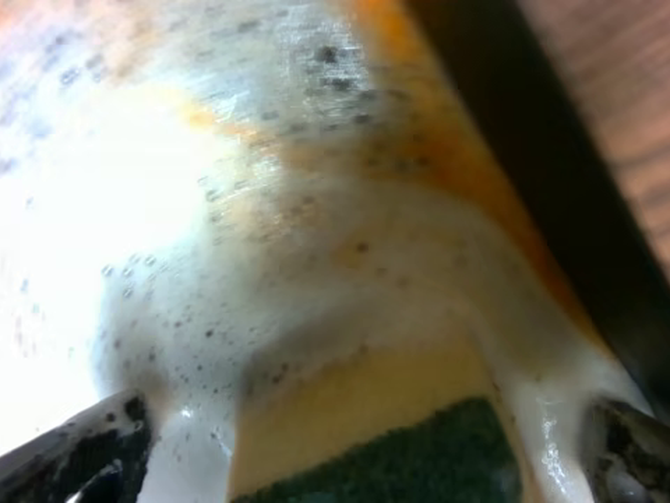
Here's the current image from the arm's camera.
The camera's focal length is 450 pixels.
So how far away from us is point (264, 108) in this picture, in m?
0.083
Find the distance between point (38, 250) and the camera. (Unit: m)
0.095
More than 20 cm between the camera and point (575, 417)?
No
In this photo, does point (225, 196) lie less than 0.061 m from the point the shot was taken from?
No
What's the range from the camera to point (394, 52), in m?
0.079
